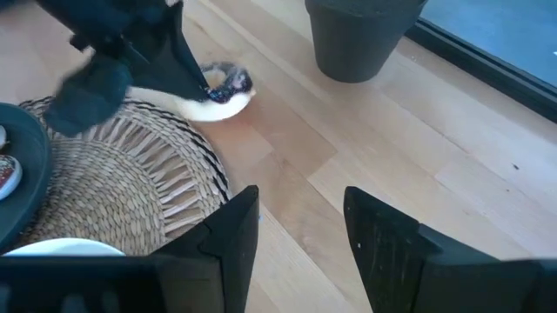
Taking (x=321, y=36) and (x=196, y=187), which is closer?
(x=196, y=187)

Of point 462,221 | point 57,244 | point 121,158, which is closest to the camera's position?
point 57,244

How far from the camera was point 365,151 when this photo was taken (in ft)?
0.93

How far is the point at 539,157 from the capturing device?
273 mm

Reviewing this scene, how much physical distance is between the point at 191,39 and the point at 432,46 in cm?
31.3

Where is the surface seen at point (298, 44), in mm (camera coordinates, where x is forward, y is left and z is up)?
(367, -26, 144)

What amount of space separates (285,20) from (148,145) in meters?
0.25

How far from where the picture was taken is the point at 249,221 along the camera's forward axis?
83 mm

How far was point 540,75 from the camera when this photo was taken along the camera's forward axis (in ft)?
1.00

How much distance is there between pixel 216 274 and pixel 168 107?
0.30 m

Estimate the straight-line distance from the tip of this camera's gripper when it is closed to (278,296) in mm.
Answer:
147

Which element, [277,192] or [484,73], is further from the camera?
[484,73]

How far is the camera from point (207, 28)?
391 millimetres

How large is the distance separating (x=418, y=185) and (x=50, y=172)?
34.1 centimetres

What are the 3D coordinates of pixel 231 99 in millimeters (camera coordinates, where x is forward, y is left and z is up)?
(282, 46, 56)

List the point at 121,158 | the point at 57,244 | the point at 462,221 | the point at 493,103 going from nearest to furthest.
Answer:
1. the point at 57,244
2. the point at 462,221
3. the point at 121,158
4. the point at 493,103

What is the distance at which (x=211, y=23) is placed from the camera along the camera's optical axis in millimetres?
395

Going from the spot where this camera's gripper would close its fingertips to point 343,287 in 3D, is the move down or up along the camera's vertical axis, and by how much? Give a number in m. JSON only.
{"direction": "down", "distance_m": 0.087}

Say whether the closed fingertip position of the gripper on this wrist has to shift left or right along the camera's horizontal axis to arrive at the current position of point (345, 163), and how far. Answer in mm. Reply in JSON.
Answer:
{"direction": "right", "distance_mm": 56}

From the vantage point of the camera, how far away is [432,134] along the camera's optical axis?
0.956 ft

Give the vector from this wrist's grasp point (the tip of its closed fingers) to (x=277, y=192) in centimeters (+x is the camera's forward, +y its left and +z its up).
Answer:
(15.7, 1.1, -1.7)

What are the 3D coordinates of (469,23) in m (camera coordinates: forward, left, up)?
(0.364, -0.250, 0.171)

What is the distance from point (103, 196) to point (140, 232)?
5.6cm

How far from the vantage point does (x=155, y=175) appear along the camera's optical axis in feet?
0.90

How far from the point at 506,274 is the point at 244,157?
255 mm

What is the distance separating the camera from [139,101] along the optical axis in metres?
0.32

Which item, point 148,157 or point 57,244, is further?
point 148,157
